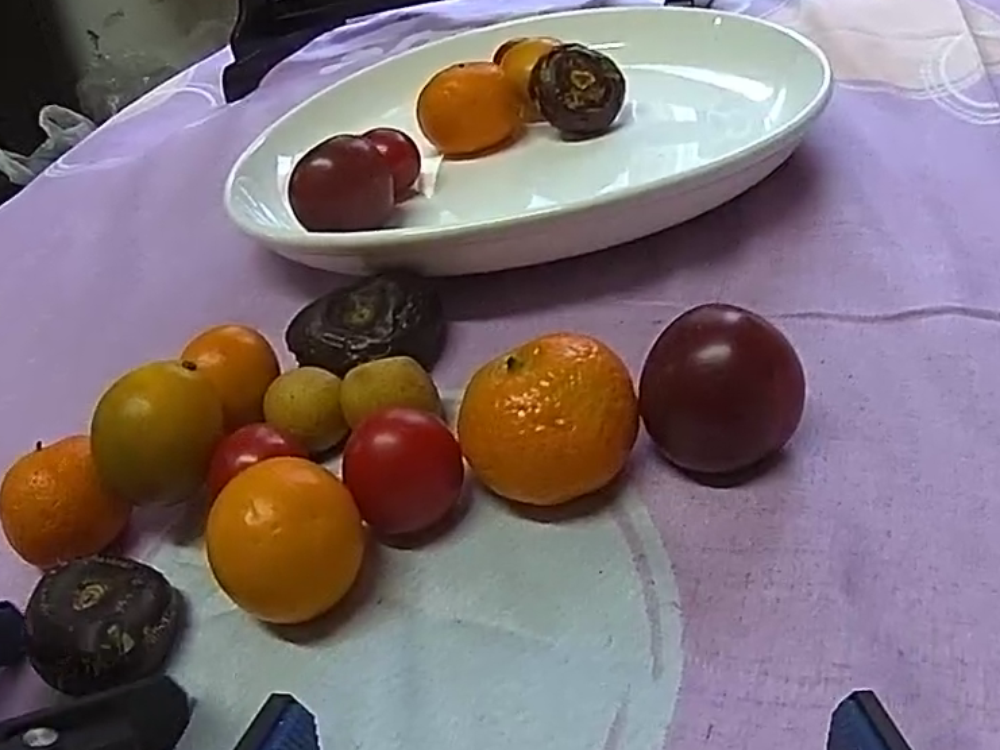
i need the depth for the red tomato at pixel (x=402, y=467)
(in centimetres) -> 19.0cm
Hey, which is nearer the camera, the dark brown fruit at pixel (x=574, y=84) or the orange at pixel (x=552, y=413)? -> The orange
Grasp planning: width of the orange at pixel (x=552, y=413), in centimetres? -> 4.2cm
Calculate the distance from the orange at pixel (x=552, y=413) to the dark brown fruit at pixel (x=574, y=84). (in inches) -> 8.1in
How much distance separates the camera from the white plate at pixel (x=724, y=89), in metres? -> 0.344m
